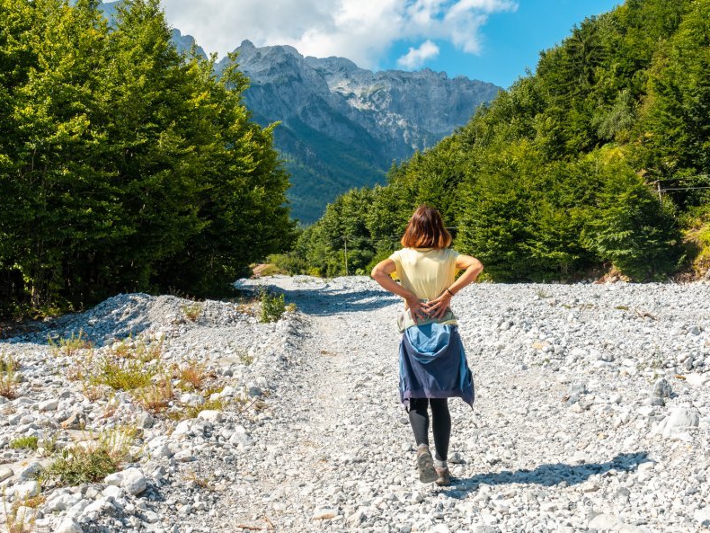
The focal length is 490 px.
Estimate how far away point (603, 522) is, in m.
3.918
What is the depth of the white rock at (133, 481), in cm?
441.8
